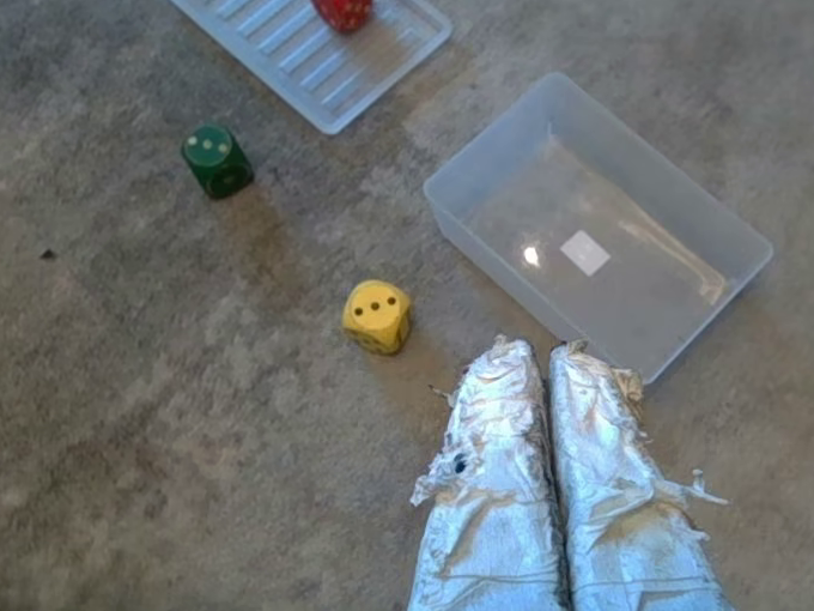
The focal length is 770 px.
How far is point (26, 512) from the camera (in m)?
0.676
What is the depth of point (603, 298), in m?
0.727
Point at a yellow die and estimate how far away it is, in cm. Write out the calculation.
Location: (377, 314)
Edges: (346, 300), (409, 331)
Size in the image = sqrt((409 - 346)^2 + (331 - 300)^2) = 70 px
Physical size ≈ 6.2 cm
Distance from the camera = focal length * physical size / size in the image = 770 * 6.2 / 70 = 68.2 cm
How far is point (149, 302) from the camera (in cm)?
72.7
